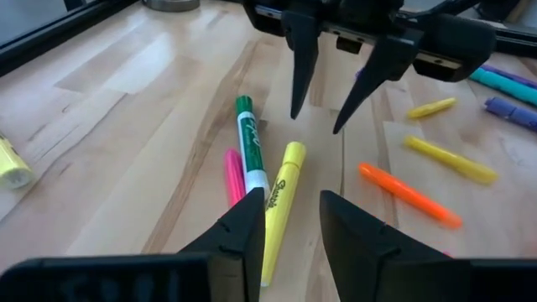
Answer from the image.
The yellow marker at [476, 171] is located 23.2 centimeters from the end effector's fingertips.
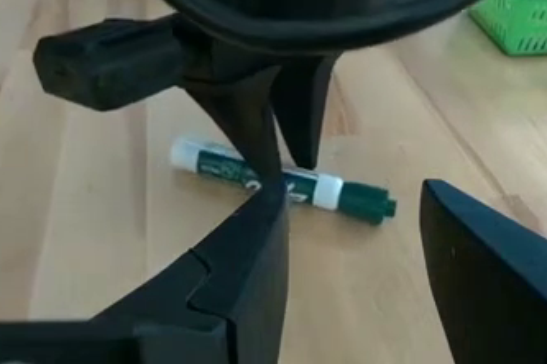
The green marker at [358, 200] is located 15.8 centimeters from the end effector's fingertips.
